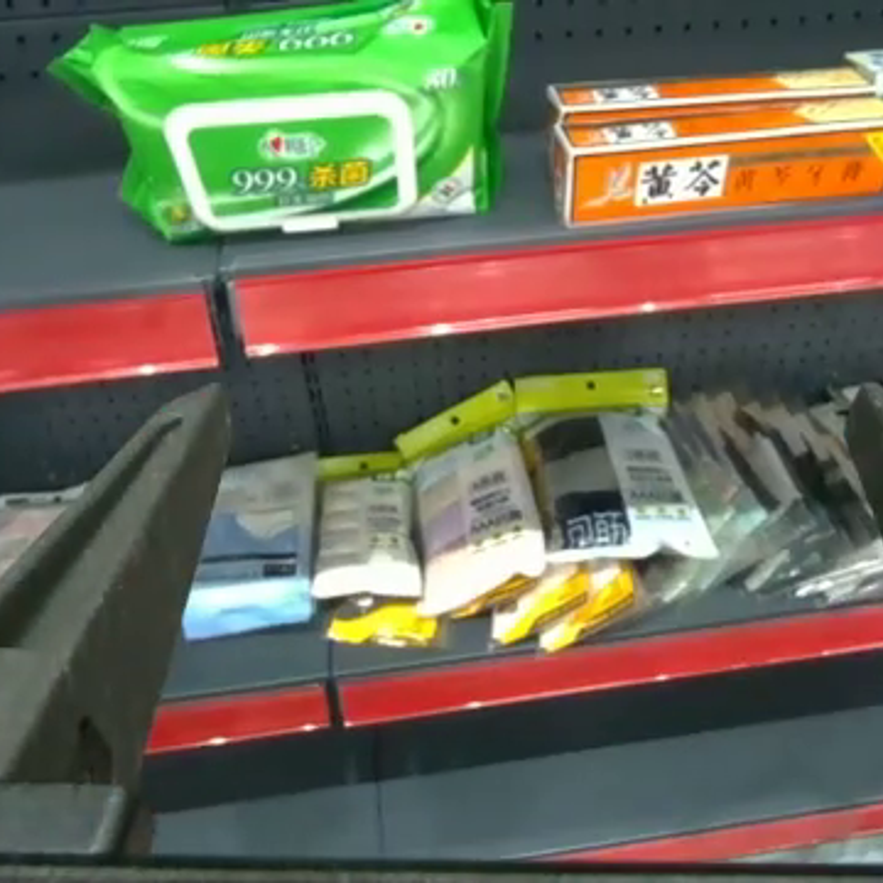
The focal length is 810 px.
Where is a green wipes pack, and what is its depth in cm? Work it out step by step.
Location: (310, 114)
Edges: (128, 136), (502, 97)
Size in pixels = √((502 - 128)² + (136 - 97)²) = 376 px
Physical size ≈ 18.2 cm
Distance from the camera = focal length · physical size / size in pixels = 810 · 18.2 / 376 = 39.2 cm
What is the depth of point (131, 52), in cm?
37.4
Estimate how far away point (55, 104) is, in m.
0.598
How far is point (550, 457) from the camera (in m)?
0.758
